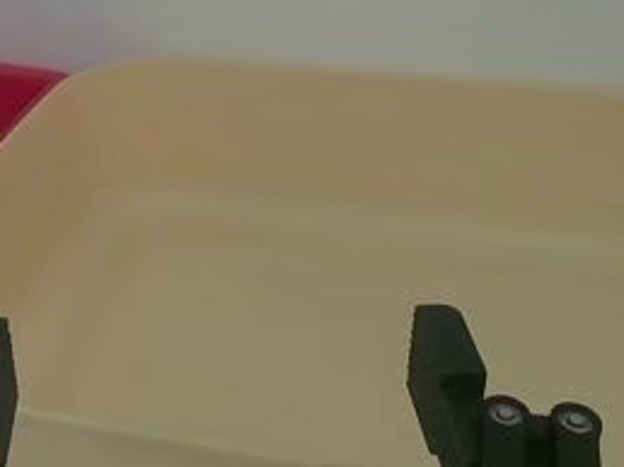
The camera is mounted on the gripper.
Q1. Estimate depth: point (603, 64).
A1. about 42.7 cm

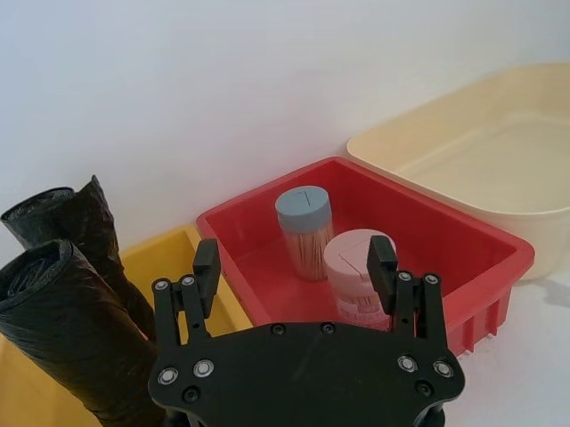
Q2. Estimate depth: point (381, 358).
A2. about 10.4 cm

